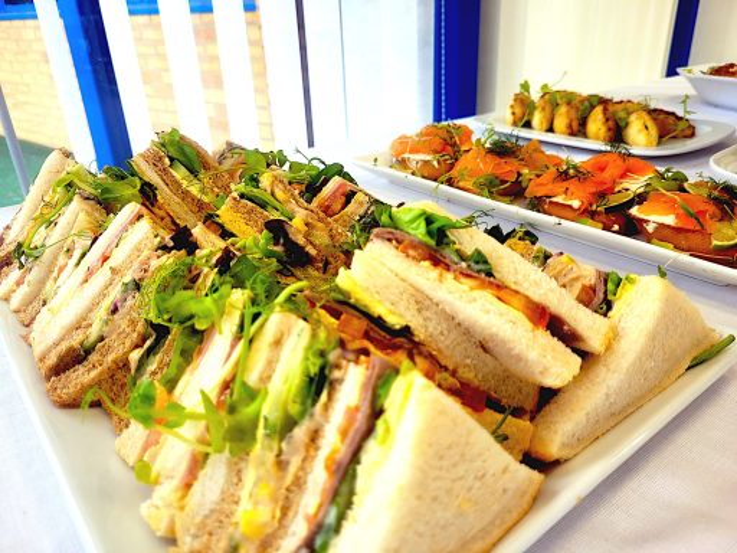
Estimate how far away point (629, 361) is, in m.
0.347
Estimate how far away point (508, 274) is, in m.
0.355
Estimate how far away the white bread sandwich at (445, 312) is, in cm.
33.3
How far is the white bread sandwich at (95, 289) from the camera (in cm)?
43.6
